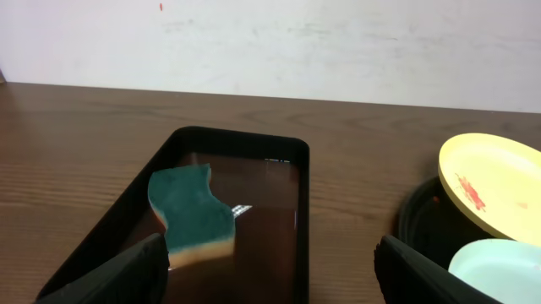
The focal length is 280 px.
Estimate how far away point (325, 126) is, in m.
0.509
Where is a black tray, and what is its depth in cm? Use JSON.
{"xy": [194, 139], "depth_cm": 39.3}
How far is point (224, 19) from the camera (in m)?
0.514
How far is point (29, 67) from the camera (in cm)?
56.6
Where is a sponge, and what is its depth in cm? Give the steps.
Location: (196, 218)
Endpoints: (162, 223), (222, 203)
Size in pixels = √((222 - 162)² + (223 - 203)²) = 63 px
True size ≈ 6.0 cm
Distance from the camera = focal length × true size / size in pixels = 280 × 6.0 / 63 = 26.7 cm
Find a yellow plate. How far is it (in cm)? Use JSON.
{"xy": [489, 165], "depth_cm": 38.2}
